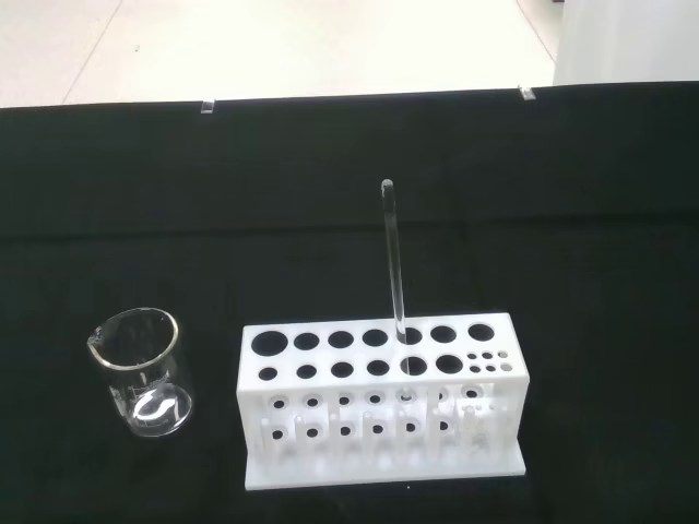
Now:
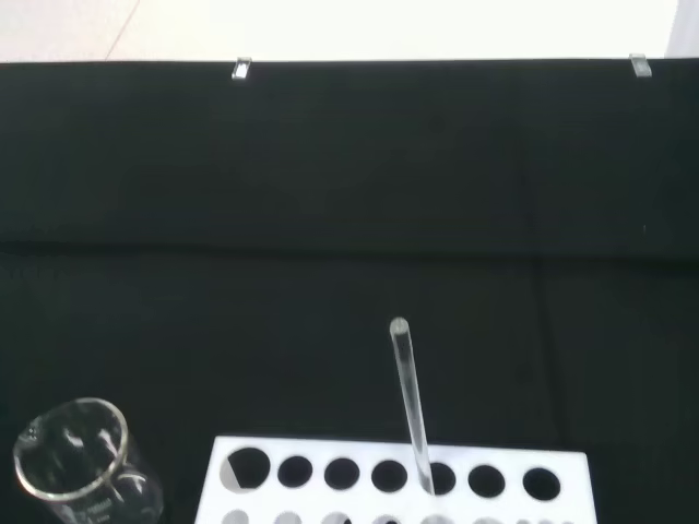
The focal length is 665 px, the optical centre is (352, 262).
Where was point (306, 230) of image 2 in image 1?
[280, 215]
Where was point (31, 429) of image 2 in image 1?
[98, 332]
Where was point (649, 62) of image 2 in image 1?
[533, 90]
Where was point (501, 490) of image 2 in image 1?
[454, 338]
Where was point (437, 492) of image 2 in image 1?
[409, 343]
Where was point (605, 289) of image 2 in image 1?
[515, 239]
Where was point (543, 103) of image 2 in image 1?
[455, 120]
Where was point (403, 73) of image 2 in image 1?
[343, 104]
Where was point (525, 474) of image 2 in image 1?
[469, 328]
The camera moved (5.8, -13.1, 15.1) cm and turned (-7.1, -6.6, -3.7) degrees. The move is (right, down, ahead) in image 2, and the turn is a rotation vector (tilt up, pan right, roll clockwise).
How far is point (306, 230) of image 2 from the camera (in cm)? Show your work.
Match in image 1: (280, 215)
Lens distortion: small
Corrected for the turn = (280, 215) rotated by (7.1, 6.6, 3.7) degrees = (362, 129)
Disparity in y = 129 - 230 = -101 px
Pixels from centre = 129 - 262 = -133 px
Depth = (focal length * move down - pixels from centre * move ahead) / disparity = (665 * (-13.1) - (-133) * 15.1) / (-101) = (-8711.5 - (-2008.3)) / (-101) = -6703.2 / (-101) = 66.4 cm
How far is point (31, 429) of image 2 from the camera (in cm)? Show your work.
Match in image 1: (98, 332)
Lens distortion: small
Corrected for the turn = (98, 332) rotated by (7.1, 6.6, 3.7) degrees = (182, 235)
Disparity in y = 235 - 429 = -194 px
Pixels from centre = 235 - 262 = -27 px
Depth = (focal length * move down - pixels from centre * move ahead) / disparity = (665 * (-13.1) - (-27) * 15.1) / (-194) = (-8711.5 - (-407.7)) / (-194) = -8303.8 / (-194) = 42.8 cm
